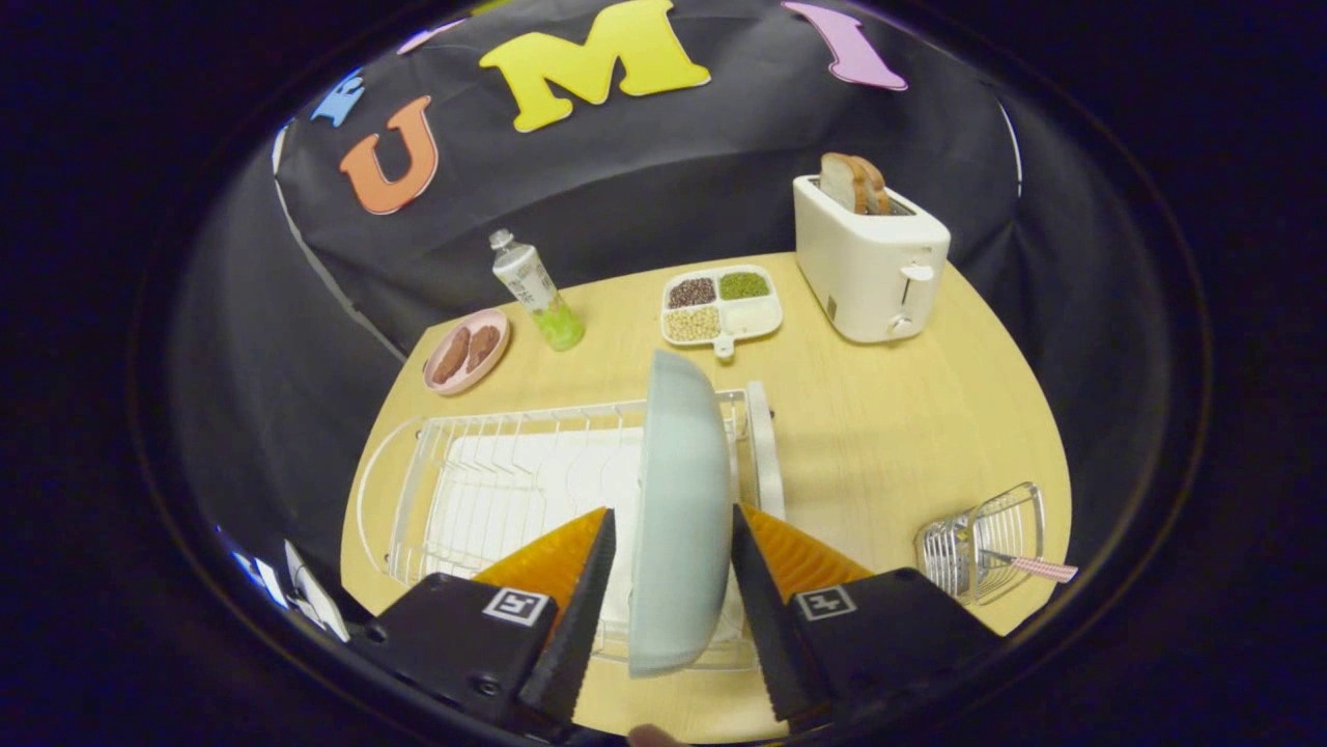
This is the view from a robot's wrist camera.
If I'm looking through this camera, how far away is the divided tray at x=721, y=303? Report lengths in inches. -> 17.2 in
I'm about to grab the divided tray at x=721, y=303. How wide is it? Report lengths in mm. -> 166 mm
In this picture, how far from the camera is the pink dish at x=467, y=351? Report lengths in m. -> 0.508 m
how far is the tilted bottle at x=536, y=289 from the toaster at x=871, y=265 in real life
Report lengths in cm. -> 37.1 cm
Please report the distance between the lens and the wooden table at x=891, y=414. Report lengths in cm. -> 29.5 cm
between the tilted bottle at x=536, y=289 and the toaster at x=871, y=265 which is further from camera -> the tilted bottle
